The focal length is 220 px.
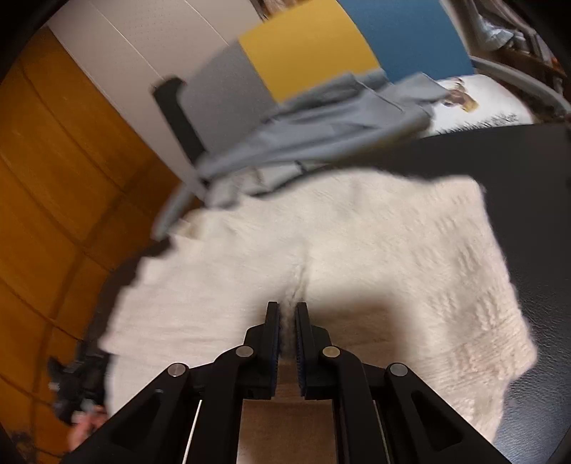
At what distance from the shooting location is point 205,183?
2.605 feet

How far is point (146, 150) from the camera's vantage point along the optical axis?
1126 mm

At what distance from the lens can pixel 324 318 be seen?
11.9 centimetres

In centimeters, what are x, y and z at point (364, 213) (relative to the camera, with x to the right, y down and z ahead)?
(5.8, -2.8, 15.0)

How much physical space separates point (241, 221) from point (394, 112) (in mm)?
449

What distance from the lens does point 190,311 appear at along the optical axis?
0.175m

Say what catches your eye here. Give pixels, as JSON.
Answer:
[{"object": "dark counter", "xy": [535, 213]}, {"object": "wooden floor", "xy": [53, 178]}]

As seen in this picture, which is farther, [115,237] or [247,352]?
[115,237]

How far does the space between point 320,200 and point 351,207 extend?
0.105 ft

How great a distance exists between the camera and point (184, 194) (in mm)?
714

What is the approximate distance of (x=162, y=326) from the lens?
187 millimetres

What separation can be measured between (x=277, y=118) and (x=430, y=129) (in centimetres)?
45.9

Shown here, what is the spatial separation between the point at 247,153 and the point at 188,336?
595mm

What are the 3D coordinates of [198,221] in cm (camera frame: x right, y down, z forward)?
(-11.3, -4.0, 27.4)

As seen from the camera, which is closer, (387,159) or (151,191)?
(387,159)

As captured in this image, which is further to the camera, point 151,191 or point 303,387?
point 151,191

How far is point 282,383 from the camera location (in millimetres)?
107

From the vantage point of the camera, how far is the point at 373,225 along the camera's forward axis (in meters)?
0.139
